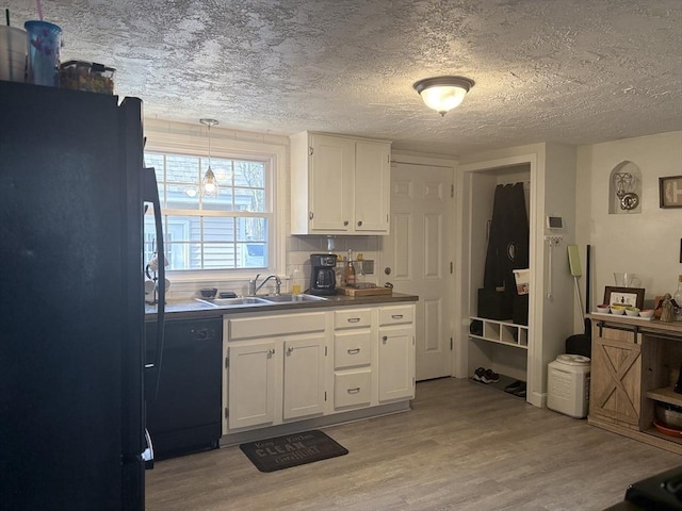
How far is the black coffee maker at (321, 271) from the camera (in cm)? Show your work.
Opposite edges: (323, 253), (322, 295)
Physical span ≈ 33.6 cm
Apparent span = √((323 - 322)² + (295 - 253)²) = 42 px
Focal length ≈ 510 px
Distance = focal length × physical span / apparent span = 510 × 33.6 / 42 = 408.0 cm
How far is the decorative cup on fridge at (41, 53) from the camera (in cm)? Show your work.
Opposite edges: (43, 20), (38, 85)
Physical span ≈ 16.5 cm
Apparent span = √((43 - 38)² + (85 - 20)²) = 65 px
Distance = focal length × physical span / apparent span = 510 × 16.5 / 65 = 129.5 cm
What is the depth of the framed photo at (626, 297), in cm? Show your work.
Opposite edges: (603, 294), (644, 299)
Physical span ≈ 31.2 cm
Apparent span = √((644 - 603)² + (299 - 294)²) = 41 px
Distance = focal length × physical span / apparent span = 510 × 31.2 / 41 = 388.1 cm
